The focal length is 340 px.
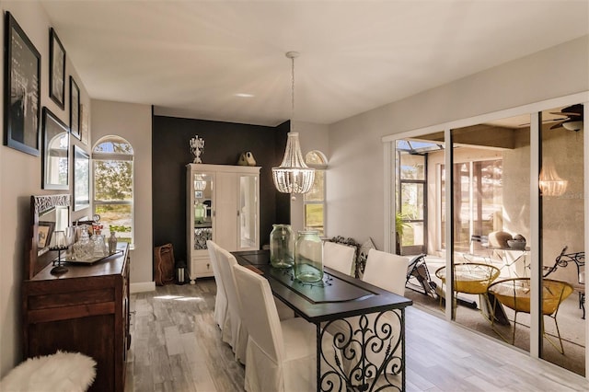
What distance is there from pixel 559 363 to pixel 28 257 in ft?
12.8

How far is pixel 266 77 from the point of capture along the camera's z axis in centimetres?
369

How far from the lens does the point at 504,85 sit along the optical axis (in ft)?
10.5

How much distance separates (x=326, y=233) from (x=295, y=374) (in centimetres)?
397

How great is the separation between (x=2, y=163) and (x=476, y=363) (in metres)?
3.51

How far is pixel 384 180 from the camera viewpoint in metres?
4.70

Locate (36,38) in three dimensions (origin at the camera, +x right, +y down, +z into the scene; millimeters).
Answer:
(-1671, -1021, 2215)

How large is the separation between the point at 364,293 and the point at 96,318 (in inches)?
66.6

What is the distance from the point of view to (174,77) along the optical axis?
3.66 m

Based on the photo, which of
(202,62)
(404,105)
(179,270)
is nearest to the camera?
(202,62)

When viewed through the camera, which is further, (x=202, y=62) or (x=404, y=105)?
(x=404, y=105)

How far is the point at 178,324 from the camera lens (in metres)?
3.59

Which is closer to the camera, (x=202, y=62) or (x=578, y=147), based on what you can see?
(x=578, y=147)

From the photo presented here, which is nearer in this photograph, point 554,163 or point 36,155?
point 36,155

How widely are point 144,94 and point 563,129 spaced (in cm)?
437

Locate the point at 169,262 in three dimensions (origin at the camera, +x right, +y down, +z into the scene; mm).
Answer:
(-1907, 1021, 5234)

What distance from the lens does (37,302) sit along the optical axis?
1.91 m

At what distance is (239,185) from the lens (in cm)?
559

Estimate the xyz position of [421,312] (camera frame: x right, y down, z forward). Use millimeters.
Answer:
(1507, 1377, 4047)

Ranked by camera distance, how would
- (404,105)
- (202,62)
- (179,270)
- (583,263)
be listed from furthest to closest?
1. (179,270)
2. (404,105)
3. (202,62)
4. (583,263)

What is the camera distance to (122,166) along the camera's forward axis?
483 centimetres

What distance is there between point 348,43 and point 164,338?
314 cm

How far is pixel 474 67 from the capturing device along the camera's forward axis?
3309 millimetres
